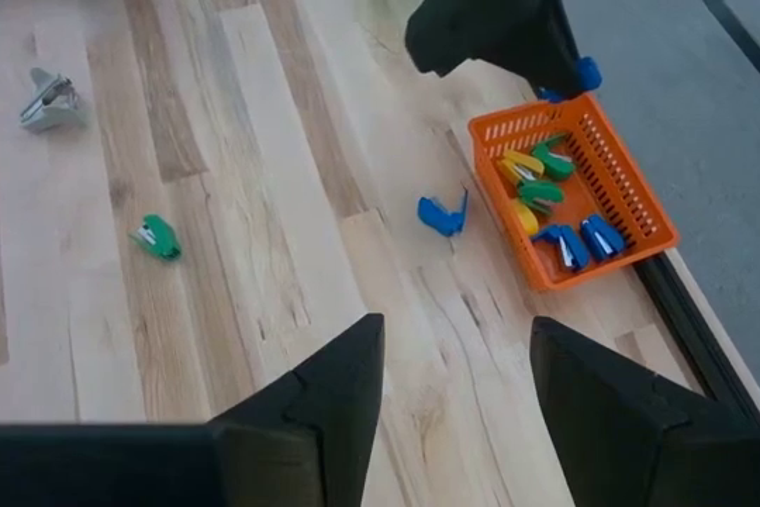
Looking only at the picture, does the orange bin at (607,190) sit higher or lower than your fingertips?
higher

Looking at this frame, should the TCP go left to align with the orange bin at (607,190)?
no

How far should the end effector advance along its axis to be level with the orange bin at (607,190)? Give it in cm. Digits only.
28.9

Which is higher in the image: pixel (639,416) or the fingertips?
the fingertips

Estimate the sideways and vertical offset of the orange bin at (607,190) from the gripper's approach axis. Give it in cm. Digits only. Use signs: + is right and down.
[15.3, 3.0]

